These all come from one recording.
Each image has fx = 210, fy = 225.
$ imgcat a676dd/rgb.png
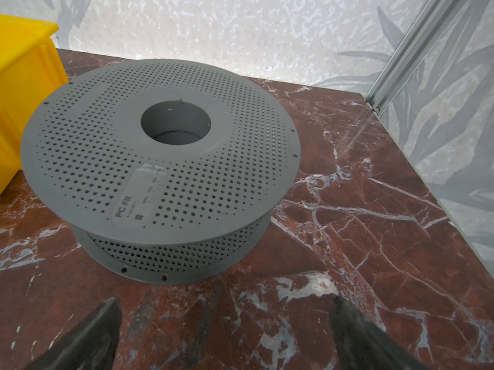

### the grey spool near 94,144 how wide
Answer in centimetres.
21.0

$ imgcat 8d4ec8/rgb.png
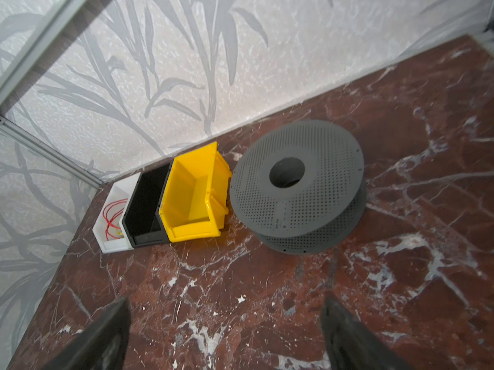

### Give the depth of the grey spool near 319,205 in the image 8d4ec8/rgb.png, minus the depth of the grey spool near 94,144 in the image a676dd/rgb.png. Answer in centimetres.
12.9

